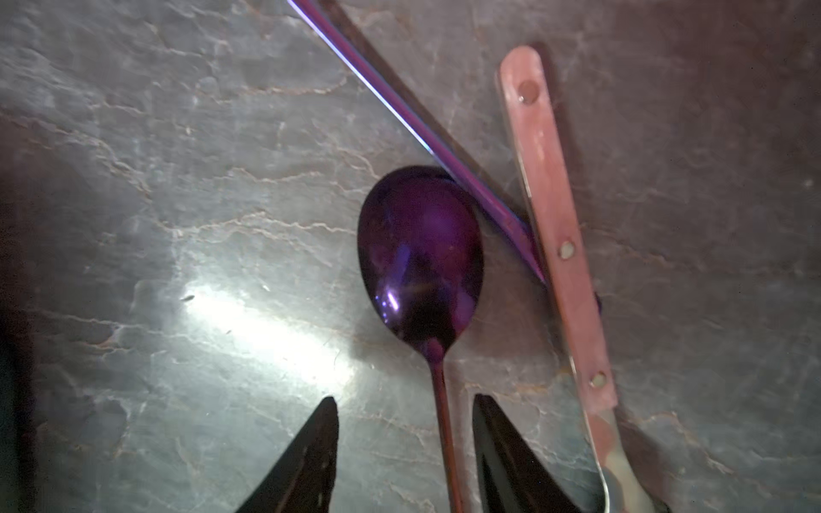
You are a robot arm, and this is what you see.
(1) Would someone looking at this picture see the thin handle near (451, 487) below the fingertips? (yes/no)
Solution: Yes.
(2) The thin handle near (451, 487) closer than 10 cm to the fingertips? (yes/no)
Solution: yes
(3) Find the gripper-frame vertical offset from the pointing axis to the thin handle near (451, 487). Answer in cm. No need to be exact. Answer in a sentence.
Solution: The TCP, moving up or down in gripper coordinates to center on the thin handle near (451, 487), needs to go 5 cm down.
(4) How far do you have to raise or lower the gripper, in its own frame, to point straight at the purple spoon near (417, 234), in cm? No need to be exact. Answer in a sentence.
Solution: In the gripper frame, the vertical correction needed to align with the purple spoon near (417, 234) is 5 cm up.
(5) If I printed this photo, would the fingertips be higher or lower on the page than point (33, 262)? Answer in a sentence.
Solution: The fingertips are lower in the photo.
